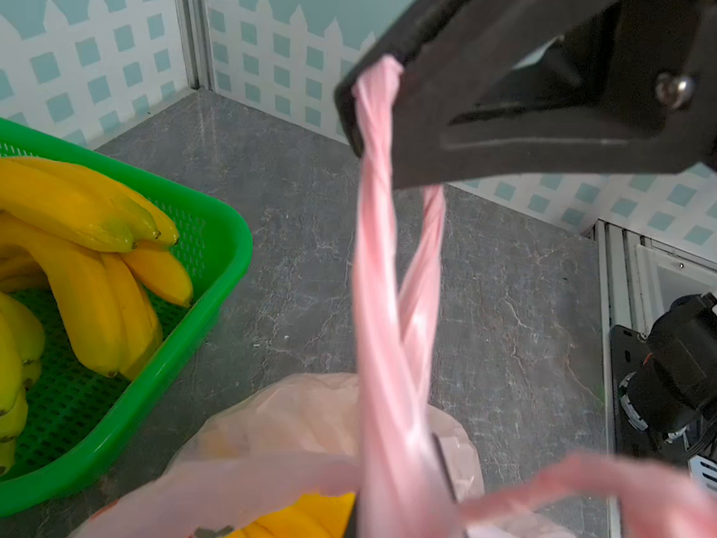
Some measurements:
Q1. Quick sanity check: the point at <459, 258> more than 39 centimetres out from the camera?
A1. Yes.

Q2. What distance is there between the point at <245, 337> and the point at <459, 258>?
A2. 28 centimetres.

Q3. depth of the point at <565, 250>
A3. 59 centimetres.

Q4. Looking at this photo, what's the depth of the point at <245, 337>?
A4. 45 centimetres.

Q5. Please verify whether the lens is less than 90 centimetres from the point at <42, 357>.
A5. Yes.

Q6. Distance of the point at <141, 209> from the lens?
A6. 39 centimetres.

